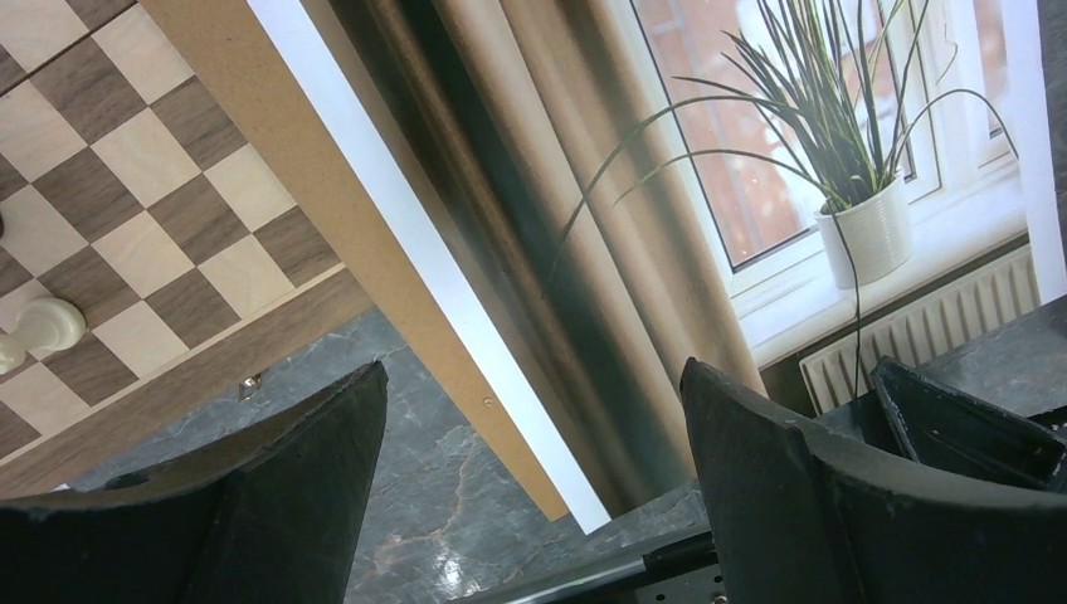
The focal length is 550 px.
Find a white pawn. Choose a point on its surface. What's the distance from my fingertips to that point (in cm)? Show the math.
Where the fingertips would meet: at (535, 371), depth ≈ 14.9 cm
White pawn: at (38, 331), depth ≈ 23.2 cm
Forward = object depth − fingertip depth = 23.2 − 14.9 = 8.3 cm
Right of the fingertips ≈ -21.5 cm
Down from the fingertips ≈ -0.7 cm
Straight-line distance = √(forward² + right² + down²) = √(8.3² + (-21.5)² + (-0.7)²) = 23.1 cm
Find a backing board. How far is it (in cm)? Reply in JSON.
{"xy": [313, 162], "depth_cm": 22.2}
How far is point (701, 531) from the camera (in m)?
0.353
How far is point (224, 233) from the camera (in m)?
0.233
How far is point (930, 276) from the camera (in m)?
0.285
